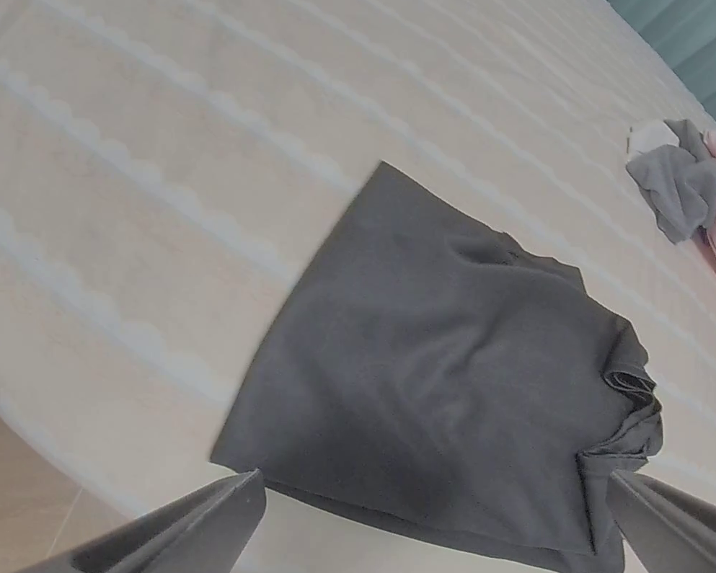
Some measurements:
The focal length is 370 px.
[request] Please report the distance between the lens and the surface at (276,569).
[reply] Somewhere near 165 mm.
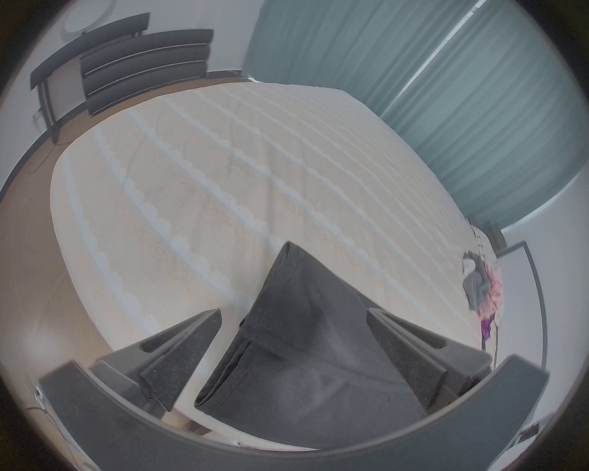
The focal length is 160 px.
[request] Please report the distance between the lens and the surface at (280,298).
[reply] Somewhere near 159 mm.
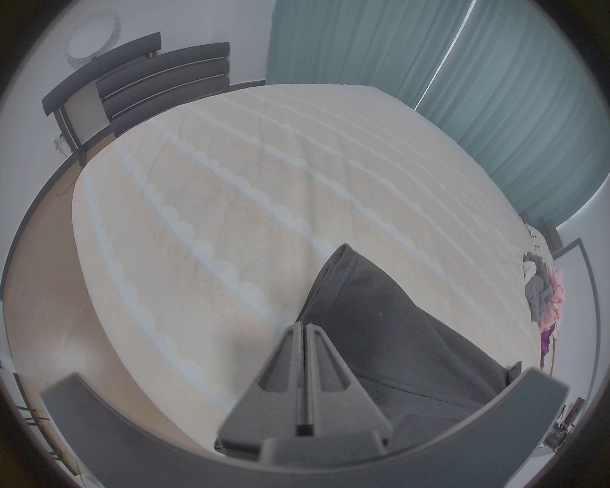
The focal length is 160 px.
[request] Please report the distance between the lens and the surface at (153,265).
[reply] Somewhere near 111 mm.
